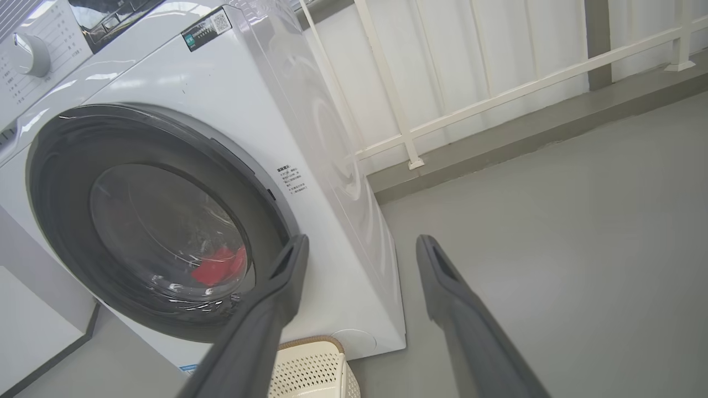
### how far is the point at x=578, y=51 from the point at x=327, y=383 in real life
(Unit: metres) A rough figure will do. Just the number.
1.43

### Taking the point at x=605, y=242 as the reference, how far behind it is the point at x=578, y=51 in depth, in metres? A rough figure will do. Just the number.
0.44

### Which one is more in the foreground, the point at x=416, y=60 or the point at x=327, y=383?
point at x=327, y=383

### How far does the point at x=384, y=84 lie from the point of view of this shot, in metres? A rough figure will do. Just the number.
1.06

